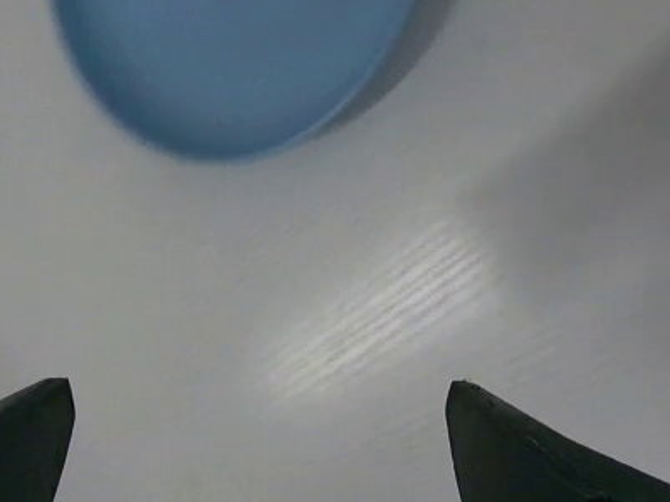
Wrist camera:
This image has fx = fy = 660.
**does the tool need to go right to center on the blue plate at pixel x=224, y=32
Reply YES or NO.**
NO

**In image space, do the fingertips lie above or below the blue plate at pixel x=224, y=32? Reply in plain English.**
In the picture, the fingertips are below the blue plate at pixel x=224, y=32.

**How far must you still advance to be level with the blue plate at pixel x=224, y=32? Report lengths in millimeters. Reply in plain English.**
Projected onto the approach axis, the distance from the fingertips to the blue plate at pixel x=224, y=32 comes to 223 mm.

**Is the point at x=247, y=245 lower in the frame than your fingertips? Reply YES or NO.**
NO.

